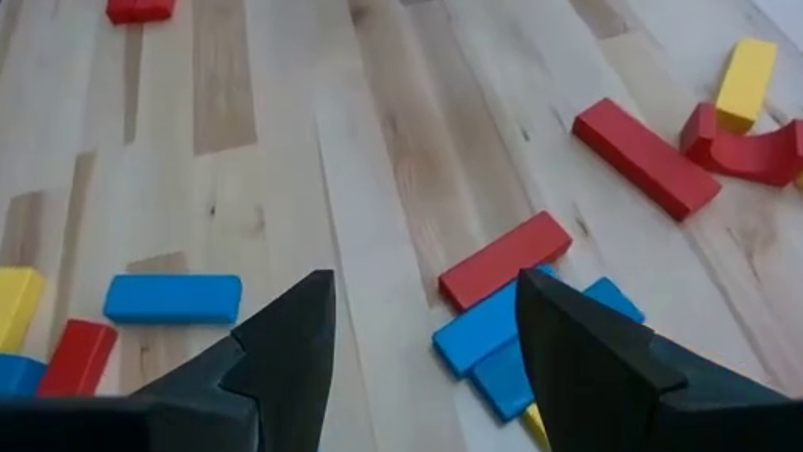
1. Measured horizontally, which is nearer the left border of the photo: the red block at 534,243 or the blue block at 151,298?
The blue block
2. Suppose someone exchanges the positions of the blue block at 151,298 and the red block at 534,243; where would the blue block at 151,298 sit relative to the red block at 534,243 in the photo, right or left?
Right
